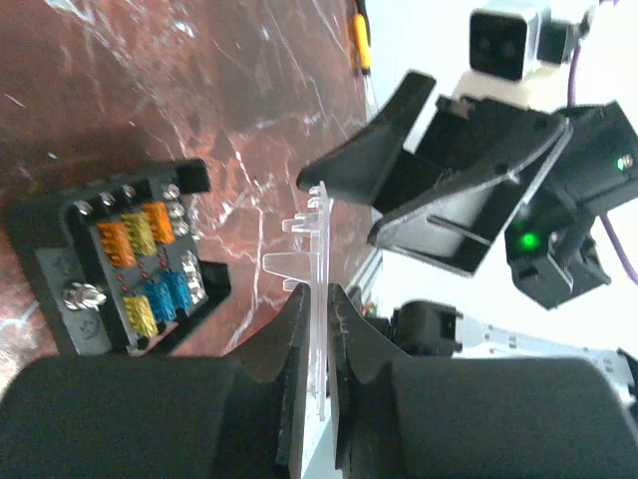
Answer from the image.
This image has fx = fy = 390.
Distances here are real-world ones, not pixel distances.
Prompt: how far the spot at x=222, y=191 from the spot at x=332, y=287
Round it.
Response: The spot at x=222, y=191 and the spot at x=332, y=287 sit about 17 centimeters from each other.

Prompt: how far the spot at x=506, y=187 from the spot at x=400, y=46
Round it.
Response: The spot at x=506, y=187 and the spot at x=400, y=46 sit about 53 centimeters from each other.

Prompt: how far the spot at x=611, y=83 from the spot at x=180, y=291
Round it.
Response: The spot at x=611, y=83 and the spot at x=180, y=291 sit about 69 centimeters from each other.

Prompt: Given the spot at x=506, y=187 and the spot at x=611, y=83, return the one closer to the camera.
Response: Comparing the spot at x=506, y=187 and the spot at x=611, y=83, the smaller distance from the camera belongs to the spot at x=506, y=187.

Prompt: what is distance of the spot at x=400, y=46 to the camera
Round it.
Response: The depth of the spot at x=400, y=46 is 65 centimeters.

